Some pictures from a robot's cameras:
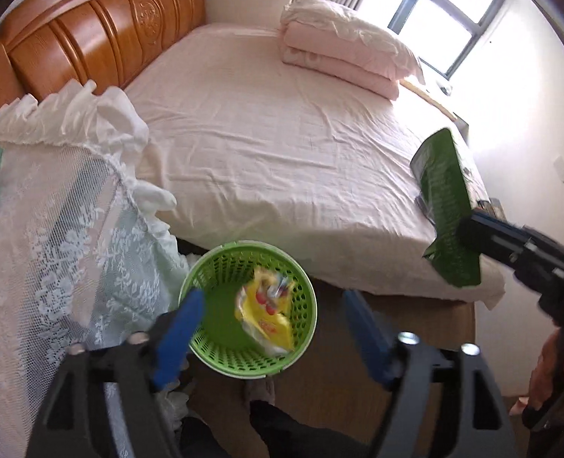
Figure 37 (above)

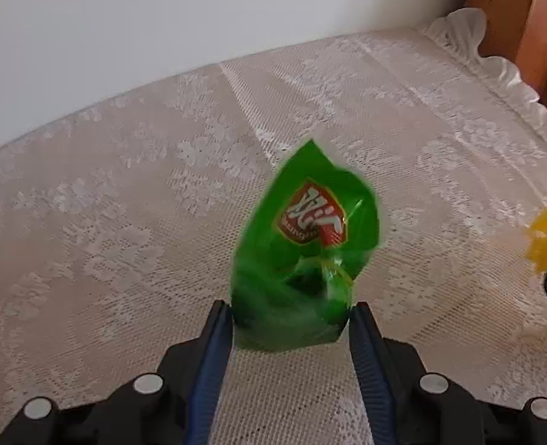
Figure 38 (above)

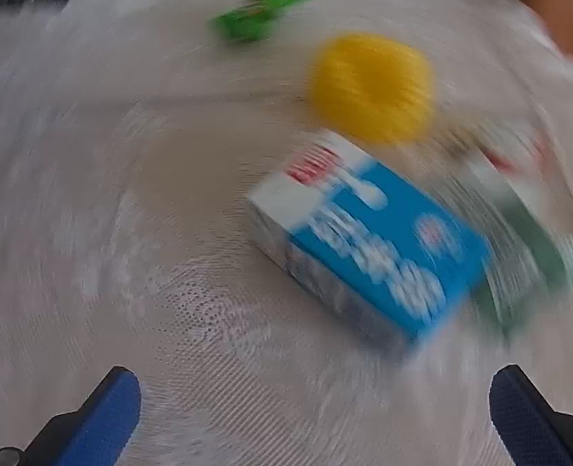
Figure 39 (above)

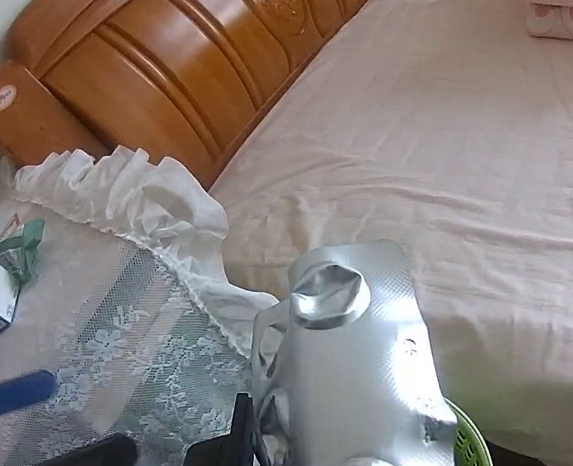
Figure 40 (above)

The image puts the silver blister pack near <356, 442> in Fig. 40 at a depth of 6.8 cm.
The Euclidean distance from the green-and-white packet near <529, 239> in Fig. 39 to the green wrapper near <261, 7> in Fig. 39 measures 25.0 cm.
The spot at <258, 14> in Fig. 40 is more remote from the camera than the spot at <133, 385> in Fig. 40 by 65.3 cm.
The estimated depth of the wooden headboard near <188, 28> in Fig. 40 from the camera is 87.4 cm.
